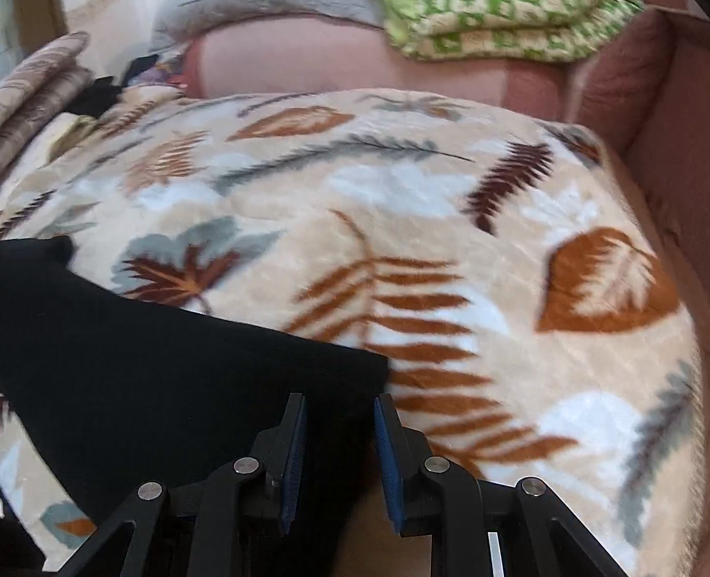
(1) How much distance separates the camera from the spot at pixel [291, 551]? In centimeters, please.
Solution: 8.6 centimetres
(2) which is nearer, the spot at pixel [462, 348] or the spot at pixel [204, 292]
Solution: the spot at pixel [462, 348]
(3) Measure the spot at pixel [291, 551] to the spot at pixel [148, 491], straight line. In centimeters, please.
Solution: 6.4 centimetres
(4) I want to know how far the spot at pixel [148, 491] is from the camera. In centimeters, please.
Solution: 5.3 centimetres
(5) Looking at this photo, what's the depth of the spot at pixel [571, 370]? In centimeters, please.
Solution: 14.8 centimetres
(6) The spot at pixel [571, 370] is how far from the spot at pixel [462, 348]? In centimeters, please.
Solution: 6.9 centimetres
